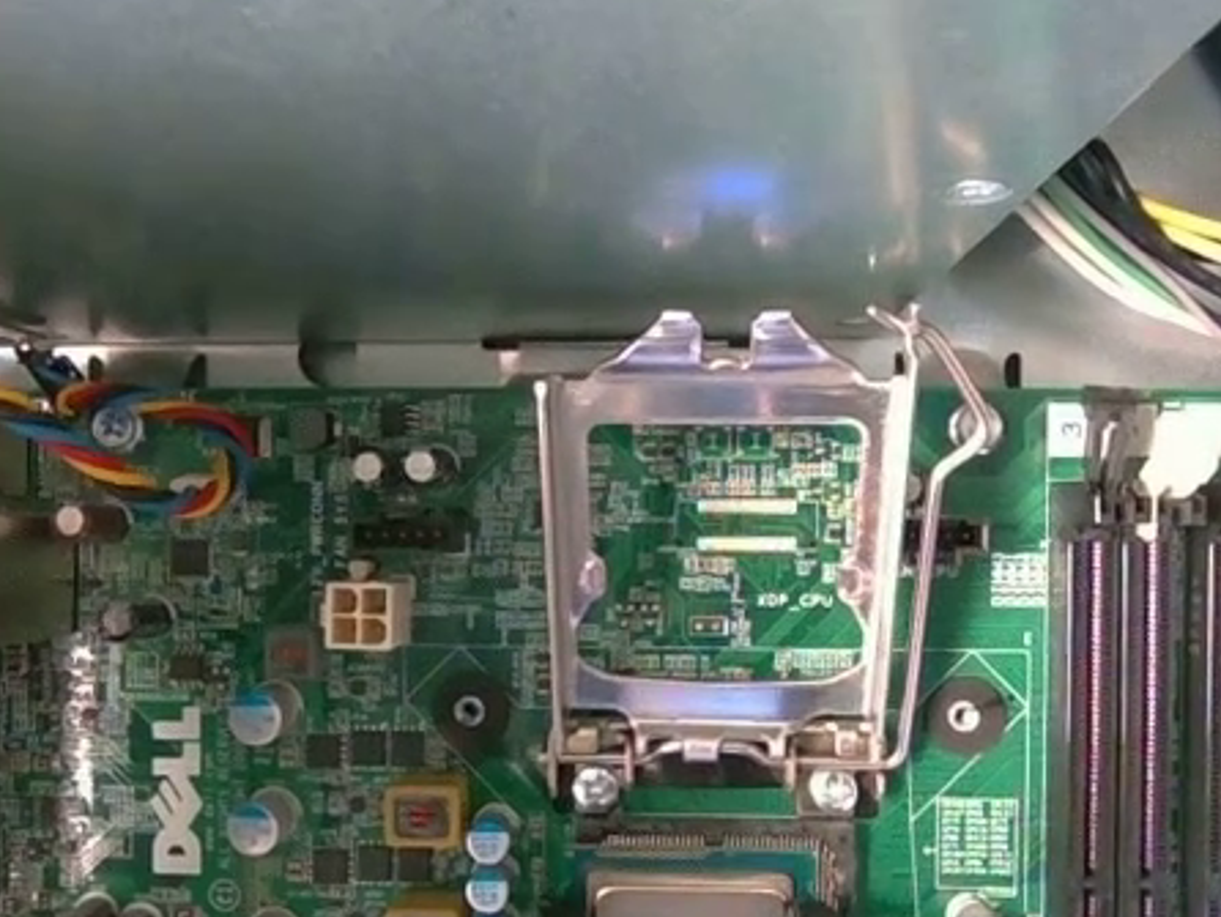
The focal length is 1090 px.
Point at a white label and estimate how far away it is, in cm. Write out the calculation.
Position in the image: (176, 852)
Endpoints: (176, 721), (176, 874)
Span in the image = 874 − 721 = 153 px
Real span ≈ 2.4 cm
Depth = focal length × real span / span in the image = 1090 × 2.4 / 153 = 17.1 cm
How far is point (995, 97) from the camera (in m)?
0.07
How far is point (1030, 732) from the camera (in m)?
0.16
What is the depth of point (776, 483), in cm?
16.4
